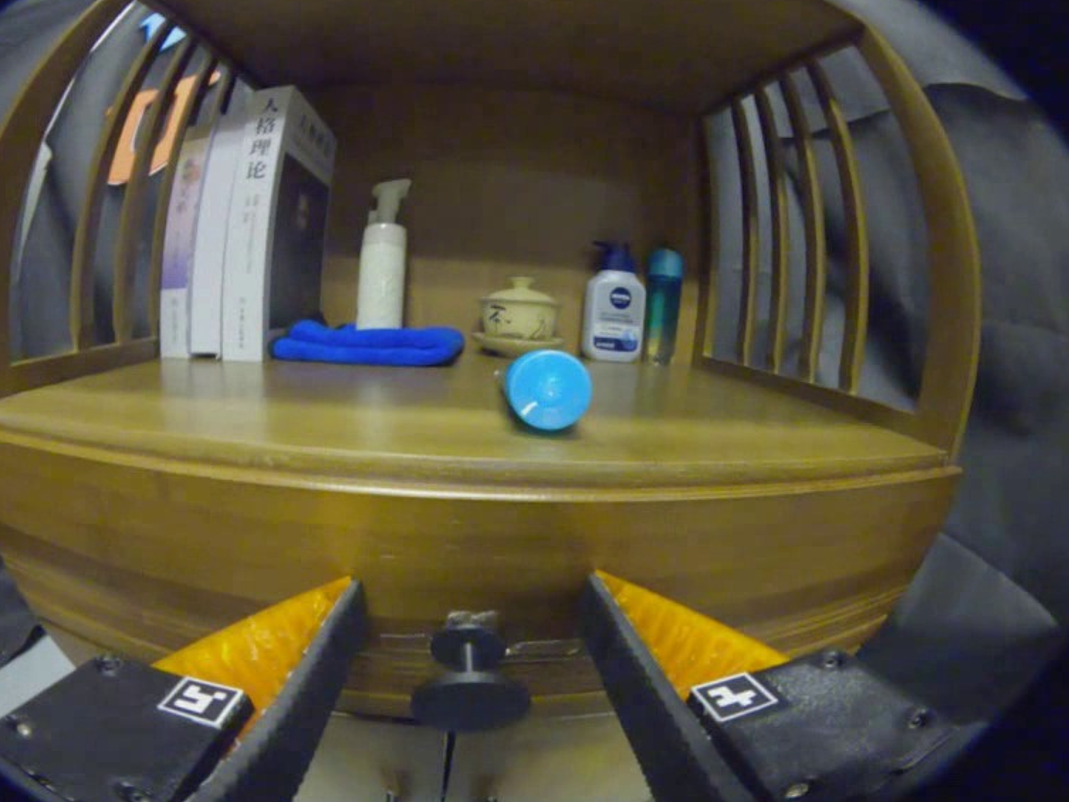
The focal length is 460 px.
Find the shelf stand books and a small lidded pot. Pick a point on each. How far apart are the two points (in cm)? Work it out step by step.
Shelf stand books: at (253, 227), depth ≈ 28.6 cm
Small lidded pot: at (521, 312), depth ≈ 39.8 cm
Difference in the image plane ≈ 21.3 cm
Depth difference = 39.8 - 28.6 = 11.2 cm
Straight-line distance = √(difference in the image plane² + depth difference²) = √(21.3² + 11.2²) = 24.1 cm
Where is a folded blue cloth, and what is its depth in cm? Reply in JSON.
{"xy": [368, 342], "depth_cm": 34.1}
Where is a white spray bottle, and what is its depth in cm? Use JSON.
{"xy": [384, 257], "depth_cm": 39.7}
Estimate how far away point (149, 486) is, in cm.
12.6
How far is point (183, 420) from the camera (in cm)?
15.0
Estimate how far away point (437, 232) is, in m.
0.45
